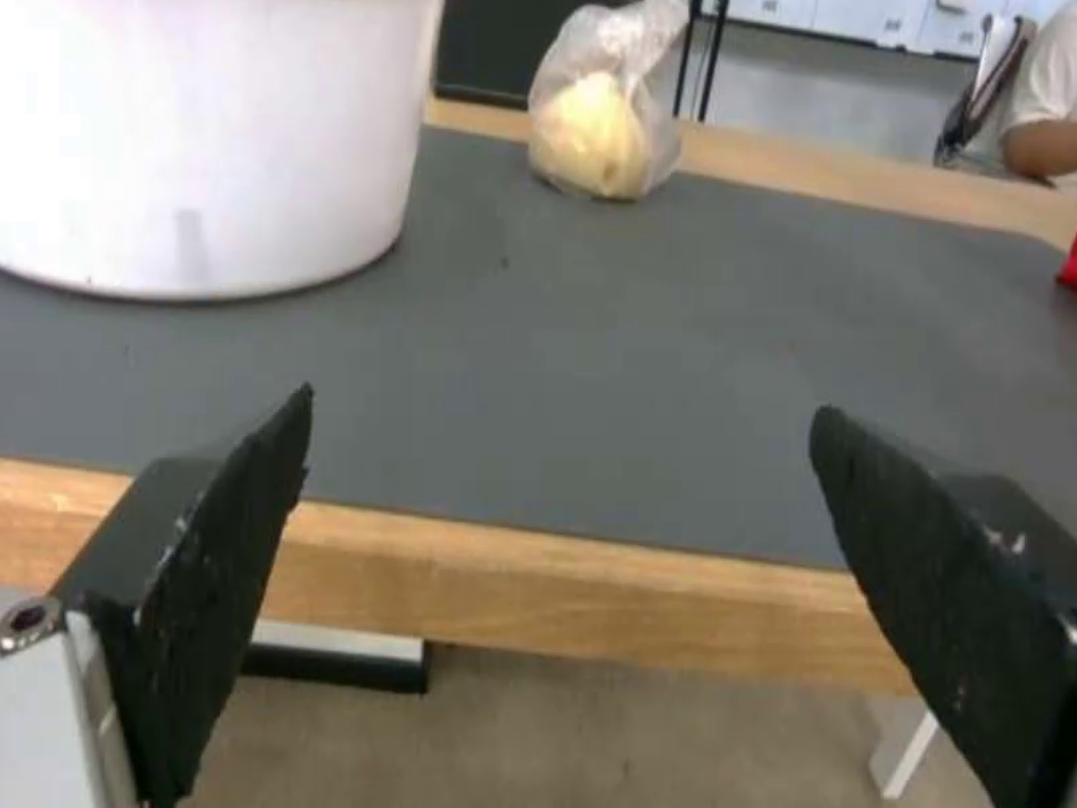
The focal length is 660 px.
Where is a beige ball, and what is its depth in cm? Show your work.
Location: (588, 145)
Edge pixels: (531, 135), (645, 135)
Size in the image = 645 - 531 = 114 px
Physical size: about 7.5 cm
Distance = focal length * physical size / size in the image = 660 * 7.5 / 114 = 43.4 cm
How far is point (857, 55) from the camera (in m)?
2.849
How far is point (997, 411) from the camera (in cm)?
29.8
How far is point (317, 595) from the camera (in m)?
0.191
